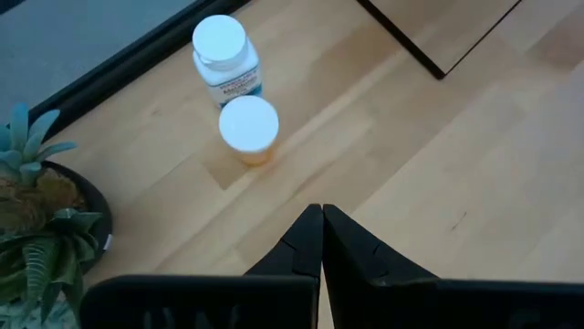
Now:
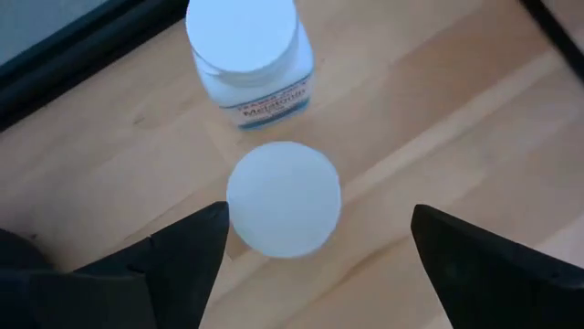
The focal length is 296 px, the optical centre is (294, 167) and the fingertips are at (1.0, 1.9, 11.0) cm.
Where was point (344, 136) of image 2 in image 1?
[286, 108]
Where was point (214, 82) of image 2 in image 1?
[206, 70]
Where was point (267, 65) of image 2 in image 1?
[233, 56]
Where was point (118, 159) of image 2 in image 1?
[143, 136]
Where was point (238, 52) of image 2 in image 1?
[218, 51]
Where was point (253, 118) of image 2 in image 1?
[229, 97]
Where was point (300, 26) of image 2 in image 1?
[248, 38]
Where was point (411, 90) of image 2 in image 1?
[324, 77]
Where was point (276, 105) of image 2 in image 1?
[242, 87]
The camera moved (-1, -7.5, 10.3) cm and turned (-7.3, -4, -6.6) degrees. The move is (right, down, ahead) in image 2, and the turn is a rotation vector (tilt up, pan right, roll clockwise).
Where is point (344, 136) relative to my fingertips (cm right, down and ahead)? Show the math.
Same point in image 1: (286, 108)
Lens distortion: small
Corrected for the turn = (286, 108) rotated by (7.3, 4, 6.6) degrees = (316, 68)
Parallax in y = 68 - 136 = -68 px
Pixels from centre = 68 - 167 = -99 px
Depth = (focal length × move down - pixels from centre × move ahead) / parallax = (296 × (-7.5) - (-99) × 10.3) / (-68) = (-2220 - (-1019.7)) / (-68) = -1200.3 / (-68) = 17.7 cm
Right of the camera = (x - centre x) × depth / focal length = (344 - 294) × 17.7 / 296 = 3.0 cm
Down from the camera = (y - centre y) × depth / focal length = (136 - 167) × 17.7 / 296 = -1.9 cm
Offset = (right, down, depth) - fingertips = (3.0, -1.9, 17.7) - (1.0, 1.9, 11.0) = (2.0, -3.8, 6.7) cm
Would closing now pinch that exact spot? no
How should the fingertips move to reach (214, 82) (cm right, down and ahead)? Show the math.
Same point in image 1: (206, 70)
Lens distortion: small
Corrected for the turn = (206, 70) rotated by (7.3, 4, 6.6) degrees = (238, 20)
Parallax in y = 20 - 82 = -62 px
Pixels from centre = 20 - 167 = -147 px
Depth = (focal length × move down - pixels from centre × move ahead) / parallax = (296 × (-7.5) - (-147) × 10.3) / (-62) = (-2220 - (-1514.1)) / (-62) = -705.9 / (-62) = 11.4 cm
Right of the camera = (x - centre x) × depth / focal length = (214 - 294) × 11.4 / 296 = -3.1 cm
Down from the camera = (y - centre y) × depth / focal length = (82 - 167) × 11.4 / 296 = -3.3 cm
Offset = (right, down, depth) - fingertips = (-3.1, -3.3, 11.4) - (1.0, 1.9, 11.0) = (-4.1, -5.2, 0.4) cm
Would closing now pinch that exact spot? no
